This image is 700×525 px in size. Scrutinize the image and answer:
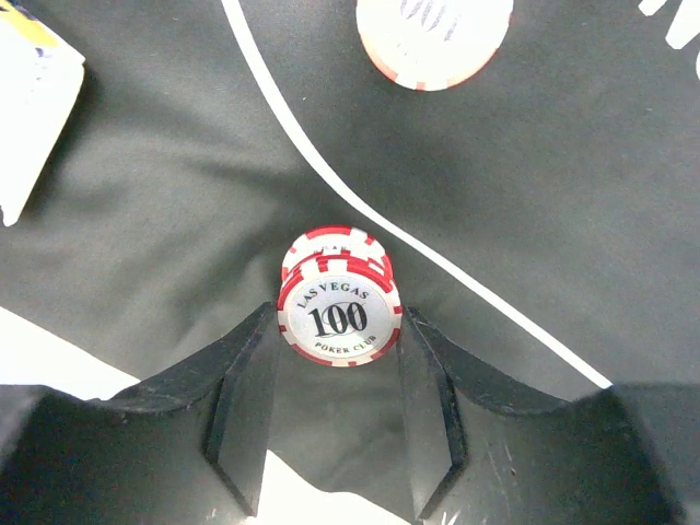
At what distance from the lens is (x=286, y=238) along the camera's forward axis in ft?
0.501

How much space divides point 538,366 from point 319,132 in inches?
4.95

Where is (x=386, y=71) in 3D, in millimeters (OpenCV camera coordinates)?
(11, -53, 119)

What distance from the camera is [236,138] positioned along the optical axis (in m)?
0.137

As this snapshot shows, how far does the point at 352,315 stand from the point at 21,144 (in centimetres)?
11.0

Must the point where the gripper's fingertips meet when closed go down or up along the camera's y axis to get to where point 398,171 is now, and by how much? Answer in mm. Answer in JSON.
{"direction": "up", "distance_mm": 48}

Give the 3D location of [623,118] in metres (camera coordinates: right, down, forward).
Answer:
(0.082, -0.042, 0.127)

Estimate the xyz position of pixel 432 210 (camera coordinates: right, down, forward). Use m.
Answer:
(0.028, -0.017, 0.144)

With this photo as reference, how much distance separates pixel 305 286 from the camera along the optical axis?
0.131 m

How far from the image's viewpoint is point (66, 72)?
0.119 meters

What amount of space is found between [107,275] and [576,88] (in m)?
0.174

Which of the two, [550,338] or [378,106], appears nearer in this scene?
[378,106]

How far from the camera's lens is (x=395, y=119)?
0.430 ft

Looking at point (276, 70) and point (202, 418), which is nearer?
point (202, 418)

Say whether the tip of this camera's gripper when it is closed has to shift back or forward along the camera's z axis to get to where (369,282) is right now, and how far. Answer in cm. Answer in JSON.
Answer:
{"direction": "back", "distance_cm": 1.9}

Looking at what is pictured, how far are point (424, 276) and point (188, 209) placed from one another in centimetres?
8.7

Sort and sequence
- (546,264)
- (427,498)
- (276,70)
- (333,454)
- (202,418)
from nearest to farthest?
(202,418), (427,498), (276,70), (546,264), (333,454)

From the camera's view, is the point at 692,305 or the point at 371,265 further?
the point at 692,305

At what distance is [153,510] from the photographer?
59 millimetres

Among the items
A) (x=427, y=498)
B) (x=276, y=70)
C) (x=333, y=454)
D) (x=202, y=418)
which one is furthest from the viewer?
(x=333, y=454)

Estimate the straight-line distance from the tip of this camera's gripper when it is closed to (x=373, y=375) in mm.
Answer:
45

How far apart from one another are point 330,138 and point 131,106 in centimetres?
6.3

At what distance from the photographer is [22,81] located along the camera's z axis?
0.370ft

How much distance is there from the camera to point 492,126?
0.130 meters

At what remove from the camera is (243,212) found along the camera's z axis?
0.149 m

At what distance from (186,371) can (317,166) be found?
78 millimetres

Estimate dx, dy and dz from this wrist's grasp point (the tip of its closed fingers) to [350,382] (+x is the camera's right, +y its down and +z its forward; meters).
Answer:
(0.004, 0.033, 0.034)
